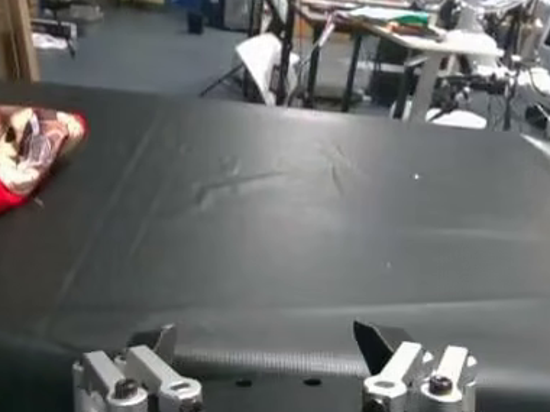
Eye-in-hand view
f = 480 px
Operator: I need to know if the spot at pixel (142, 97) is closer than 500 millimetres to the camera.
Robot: No
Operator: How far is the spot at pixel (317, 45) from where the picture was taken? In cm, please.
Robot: 226.8 centimetres
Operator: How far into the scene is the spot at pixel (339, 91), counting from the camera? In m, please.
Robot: 3.922 metres
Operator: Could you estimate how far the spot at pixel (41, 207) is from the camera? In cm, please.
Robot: 44.0 centimetres
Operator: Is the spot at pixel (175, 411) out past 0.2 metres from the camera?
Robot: No
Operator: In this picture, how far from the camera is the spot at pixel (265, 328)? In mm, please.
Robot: 338 millimetres
